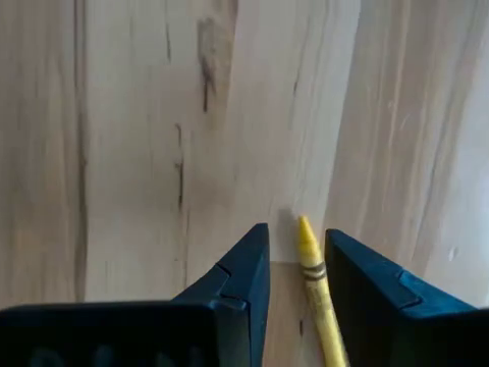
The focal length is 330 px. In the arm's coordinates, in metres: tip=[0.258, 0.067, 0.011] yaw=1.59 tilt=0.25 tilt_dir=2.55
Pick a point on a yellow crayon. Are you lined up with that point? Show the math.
Yellow crayon: pixel (312, 261)
Going straight down, the gripper lands at: (292, 222)
Gap right in the picture ≈ 0.009 m
Gap up in the picture ≈ -0.015 m
Picture right, in the arm's axes = (cos(yaw), sin(yaw)) = (cos(1.59), sin(1.59)) = (-0.019, 1.000)
Picture up, in the arm's axes = (-sin(yaw), cos(yaw)) = (-1.000, -0.019)
Move = gap right × picture right + gap up × picture up = 0.009 × (-0.019, 1.000) + (-0.015) × (-1.000, -0.019) = (0.015, 0.009) m
Target = tip + move = (0.258, 0.067) + (0.015, 0.009) = (0.273, 0.076) m
Distance to move = √(0.015² + 0.009²) = 0.017 m
Lined up (within 0.02 m)? 0.017 < 0.02, so yes
